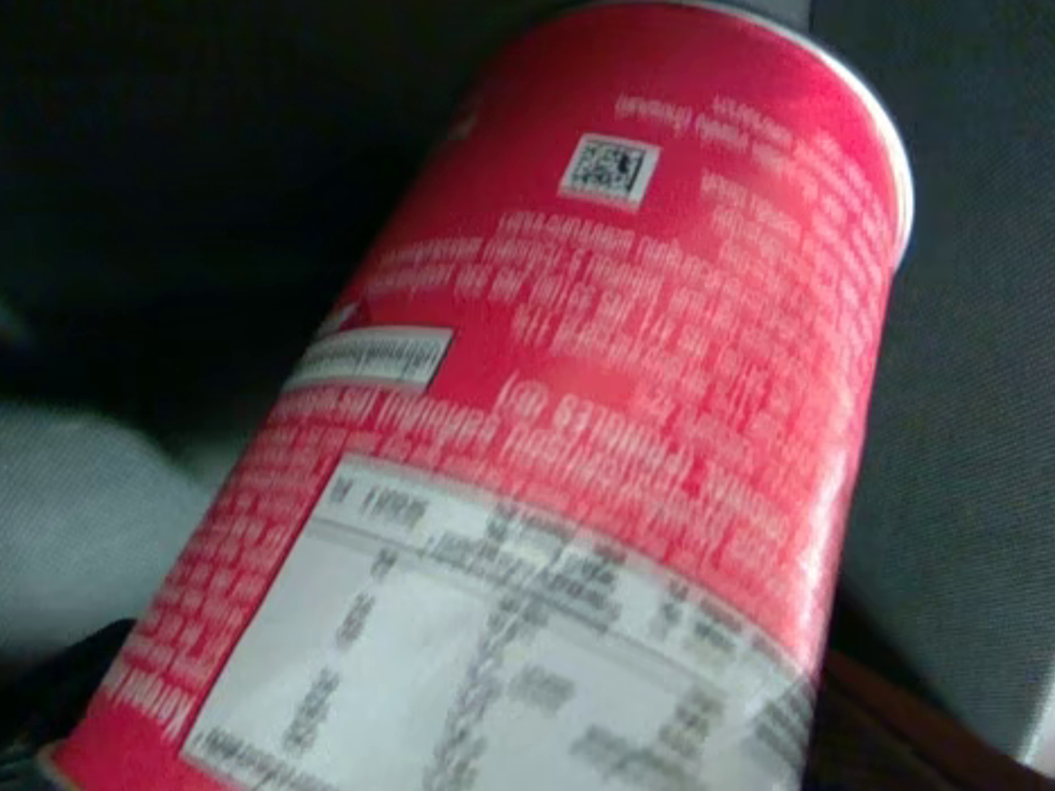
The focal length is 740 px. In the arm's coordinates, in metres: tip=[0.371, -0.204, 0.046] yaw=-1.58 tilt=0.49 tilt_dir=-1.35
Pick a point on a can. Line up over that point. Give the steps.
Can: pixel (489, 609)
Going straight down, the gripper lands at: (314, 489)
Offset right in the image ≈ -0.008 m (measured parallel to the ground, though from here the point appears right of the landing spot)
Offset up in the image ≈ 0.027 m (measured parallel to the ground, though from here the point appears below the landing spot)
Image right, in the arm's axes = (cos(yaw), sin(yaw)) = (cos(-1.58), sin(-1.58)) = (-0.009, -1.000)
Image up, in the arm's axes = (-sin(yaw), cos(yaw)) = (1.000, -0.009)
Move = offset right * image right + offset up * image up = -0.008 * (-0.009, -1.000) + 0.027 * (1.000, -0.009) = (0.027, 0.008) m
Goal = tip + move = (0.371, -0.204) + (0.027, 0.008) = (0.398, -0.196) m
Distance to move = sqrt(0.027^2 + 0.008^2) = 0.028 m
Lined up before moving (within 0.02 m)? 0.028 >= 0.02, so no
